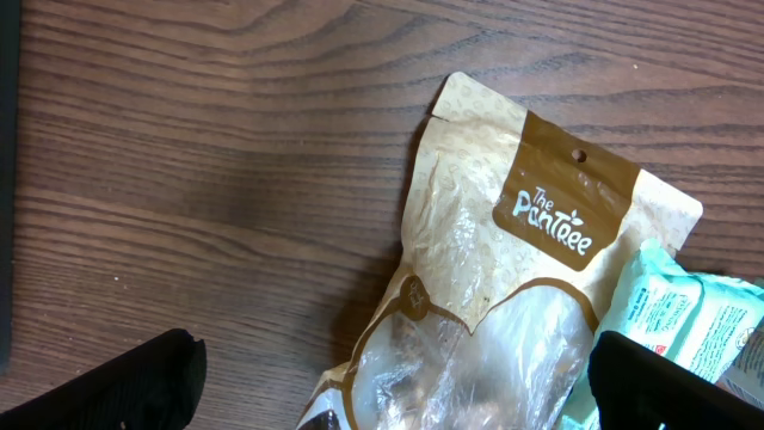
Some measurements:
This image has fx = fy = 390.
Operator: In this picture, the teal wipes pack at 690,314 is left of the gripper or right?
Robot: right
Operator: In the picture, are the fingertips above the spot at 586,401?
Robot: yes
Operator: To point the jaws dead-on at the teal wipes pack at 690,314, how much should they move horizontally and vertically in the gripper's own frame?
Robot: right by 14.6 centimetres; down by 5.0 centimetres
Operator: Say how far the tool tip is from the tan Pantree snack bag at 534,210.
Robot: ~11.9 centimetres
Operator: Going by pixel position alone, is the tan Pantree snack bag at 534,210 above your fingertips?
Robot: yes
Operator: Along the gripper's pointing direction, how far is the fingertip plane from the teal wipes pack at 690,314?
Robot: ~7.3 centimetres
